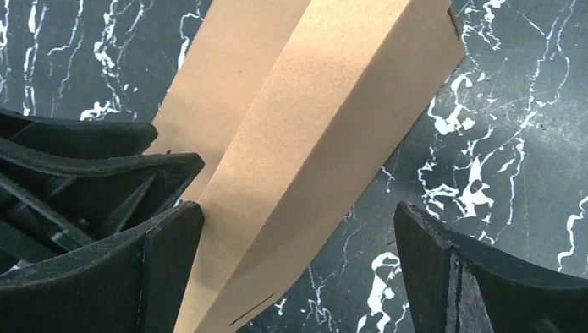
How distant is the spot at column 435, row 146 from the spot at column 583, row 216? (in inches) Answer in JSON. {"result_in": 3.8}
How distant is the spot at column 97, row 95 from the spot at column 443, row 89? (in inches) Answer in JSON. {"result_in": 12.5}
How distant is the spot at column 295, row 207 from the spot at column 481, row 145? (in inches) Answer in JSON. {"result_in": 5.5}
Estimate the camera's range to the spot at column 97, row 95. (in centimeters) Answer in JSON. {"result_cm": 36.7}
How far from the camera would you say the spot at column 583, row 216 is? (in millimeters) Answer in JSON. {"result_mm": 211}
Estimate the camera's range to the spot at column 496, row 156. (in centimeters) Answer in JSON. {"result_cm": 22.8}
